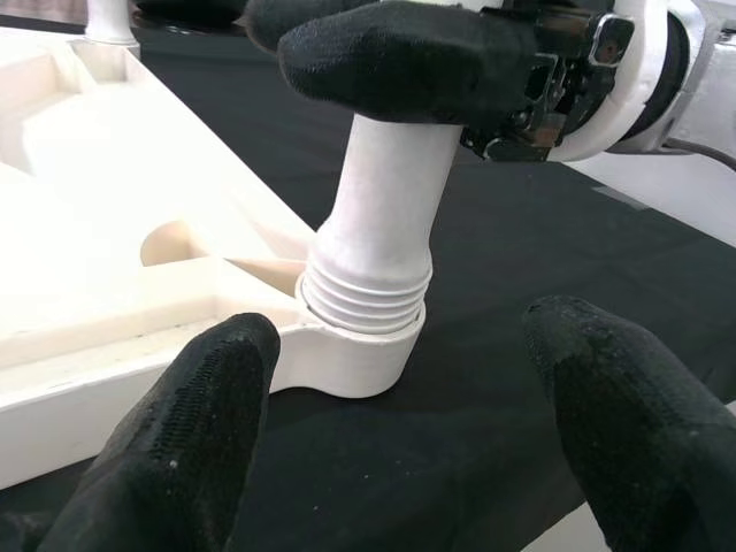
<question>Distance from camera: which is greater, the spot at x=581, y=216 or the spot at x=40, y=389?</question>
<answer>The spot at x=581, y=216.</answer>
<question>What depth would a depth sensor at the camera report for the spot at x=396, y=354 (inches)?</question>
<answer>8 in.</answer>
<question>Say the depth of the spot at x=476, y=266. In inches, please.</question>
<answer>15 in.</answer>
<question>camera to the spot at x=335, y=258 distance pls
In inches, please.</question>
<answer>7 in.</answer>
